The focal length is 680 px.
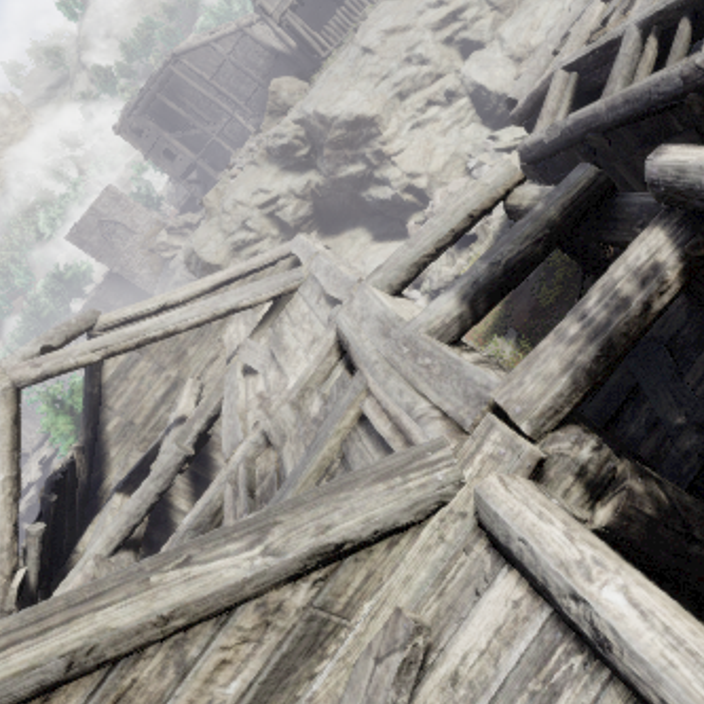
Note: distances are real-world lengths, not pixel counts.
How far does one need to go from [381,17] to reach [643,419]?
22.2 m

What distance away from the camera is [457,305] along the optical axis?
20.1 ft

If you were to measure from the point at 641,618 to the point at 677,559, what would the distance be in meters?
1.54

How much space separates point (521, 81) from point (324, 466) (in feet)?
40.7

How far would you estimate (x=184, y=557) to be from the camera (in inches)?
156

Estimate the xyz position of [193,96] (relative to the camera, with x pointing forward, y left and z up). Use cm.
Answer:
(5133, 1160, 1936)

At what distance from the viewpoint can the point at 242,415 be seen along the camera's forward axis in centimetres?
1010

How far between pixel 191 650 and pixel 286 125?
2386cm

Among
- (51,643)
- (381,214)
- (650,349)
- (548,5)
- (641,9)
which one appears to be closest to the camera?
(51,643)

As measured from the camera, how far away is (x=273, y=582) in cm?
393

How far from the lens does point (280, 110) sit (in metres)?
30.5

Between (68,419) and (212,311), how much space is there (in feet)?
61.9

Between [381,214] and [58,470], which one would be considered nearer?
[58,470]

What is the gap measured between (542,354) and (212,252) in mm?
24568

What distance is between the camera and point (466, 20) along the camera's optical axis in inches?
915

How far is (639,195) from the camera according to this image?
230 inches

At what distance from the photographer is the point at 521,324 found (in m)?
15.7

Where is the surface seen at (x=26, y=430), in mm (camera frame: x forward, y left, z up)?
(61147, 25852, -5853)

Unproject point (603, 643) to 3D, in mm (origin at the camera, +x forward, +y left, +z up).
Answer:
(2918, -1092, -1239)

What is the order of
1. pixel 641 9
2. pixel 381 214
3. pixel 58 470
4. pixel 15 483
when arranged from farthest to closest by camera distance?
pixel 381 214
pixel 58 470
pixel 15 483
pixel 641 9

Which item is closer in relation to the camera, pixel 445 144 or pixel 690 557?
pixel 690 557

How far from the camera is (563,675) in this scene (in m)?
3.10

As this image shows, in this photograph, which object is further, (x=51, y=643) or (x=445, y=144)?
(x=445, y=144)
